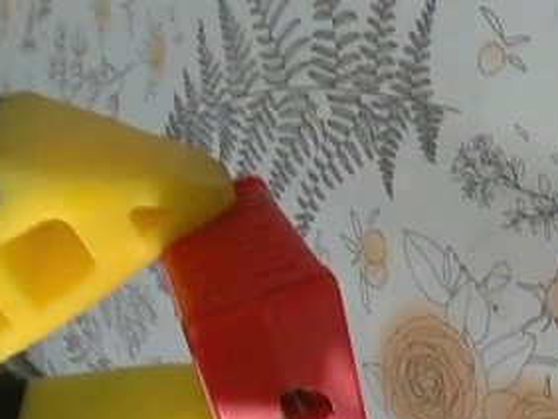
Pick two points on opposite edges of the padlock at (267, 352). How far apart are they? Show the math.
Real size ≈ 2.0 cm
Edges: (201, 377), (348, 324)
Size in pixels = √((348 − 201)² + (377 − 324)²) = 156 px
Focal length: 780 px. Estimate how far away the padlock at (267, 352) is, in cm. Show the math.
Depth = focal length × real size / size in pixels = 780 × 2.0 / 156 = 10.0 cm
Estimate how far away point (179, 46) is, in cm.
31.1
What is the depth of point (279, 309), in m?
0.097
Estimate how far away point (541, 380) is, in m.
0.195
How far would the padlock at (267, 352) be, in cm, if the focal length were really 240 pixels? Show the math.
Depth = focal length × real size / size in pixels = 240 × 2.0 / 156 = 3.1 cm
